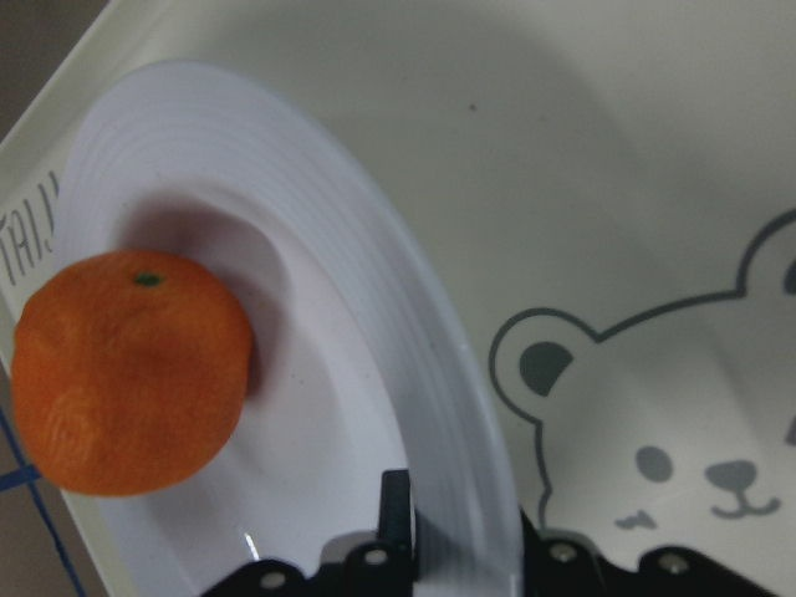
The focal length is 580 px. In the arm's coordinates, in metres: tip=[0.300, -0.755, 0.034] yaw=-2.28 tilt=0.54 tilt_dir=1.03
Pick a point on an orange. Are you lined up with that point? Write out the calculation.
Orange: pixel (133, 341)
Going straight down, the gripper lands at: (481, 465)
Gap right in the picture ~ -0.066 m
Gap up in the picture ~ 0.050 m
Picture right, in the arm's axes = (cos(yaw), sin(yaw)) = (cos(-2.28), sin(-2.28)) = (-0.651, -0.759)
Picture up, in the arm's axes = (-sin(yaw), cos(yaw)) = (0.759, -0.651)
Move = gap right * picture right + gap up * picture up = -0.066 * (-0.651, -0.759) + 0.050 * (0.759, -0.651) = (0.081, 0.018) m
Target = tip + move = (0.300, -0.755) + (0.081, 0.018) = (0.381, -0.737) m
Length of the move = sqrt(0.081**2 + 0.018**2) = 0.083 m
Lined up (within 0.02 m)? 0.083 >= 0.02, so no
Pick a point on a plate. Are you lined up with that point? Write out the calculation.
Plate: pixel (194, 164)
Going straight down, the gripper lands at: (481, 465)
Gap right in the picture ~ -0.050 m
Gap up in the picture ~ 0.094 m
Picture right, in the arm's axes = (cos(yaw), sin(yaw)) = (cos(-2.28), sin(-2.28)) = (-0.651, -0.759)
Picture up, in the arm's axes = (-sin(yaw), cos(yaw)) = (0.759, -0.651)
Move = gap right * picture right + gap up * picture up = -0.050 * (-0.651, -0.759) + 0.094 * (0.759, -0.651) = (0.104, -0.023) m
Target = tip + move = (0.300, -0.755) + (0.104, -0.023) = (0.404, -0.778) m
Length of the move = sqrt(0.104**2 + (-0.023)**2) = 0.107 m
Lined up (within 0.02 m)? 0.107 >= 0.02, so no
